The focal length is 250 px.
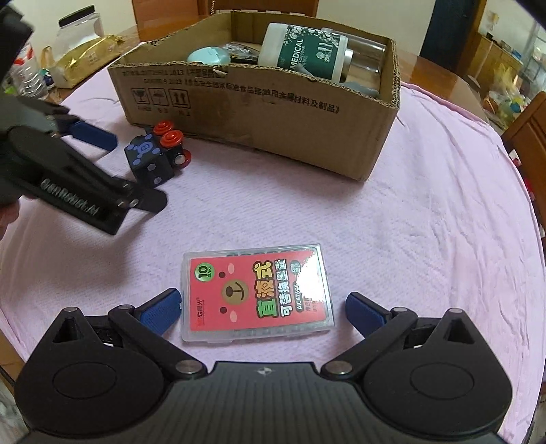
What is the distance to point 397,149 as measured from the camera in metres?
0.220

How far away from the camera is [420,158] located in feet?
0.706

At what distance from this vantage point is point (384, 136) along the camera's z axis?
14.8cm

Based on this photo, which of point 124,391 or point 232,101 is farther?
point 232,101

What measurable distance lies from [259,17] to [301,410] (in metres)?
0.436

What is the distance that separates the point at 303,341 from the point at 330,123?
13.9cm

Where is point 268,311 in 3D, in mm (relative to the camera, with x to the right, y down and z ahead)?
(2, 44, 139)

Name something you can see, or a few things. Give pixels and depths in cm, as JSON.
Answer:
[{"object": "gold bag", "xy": [88, 58], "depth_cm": 30.1}, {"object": "red label", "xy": [257, 293], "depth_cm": 14.4}, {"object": "box", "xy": [256, 112], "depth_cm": 17.1}]

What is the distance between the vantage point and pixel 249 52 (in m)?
0.271

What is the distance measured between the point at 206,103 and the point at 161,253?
0.119 m

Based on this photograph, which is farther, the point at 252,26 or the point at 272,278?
the point at 252,26

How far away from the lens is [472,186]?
19.9 cm

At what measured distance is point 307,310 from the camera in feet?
0.460

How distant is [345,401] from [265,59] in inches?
10.45

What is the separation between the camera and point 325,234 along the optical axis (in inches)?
6.81

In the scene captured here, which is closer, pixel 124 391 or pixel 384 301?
pixel 124 391

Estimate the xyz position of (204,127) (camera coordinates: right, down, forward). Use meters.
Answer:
(-0.052, -0.092, 0.201)

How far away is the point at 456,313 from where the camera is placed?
74mm
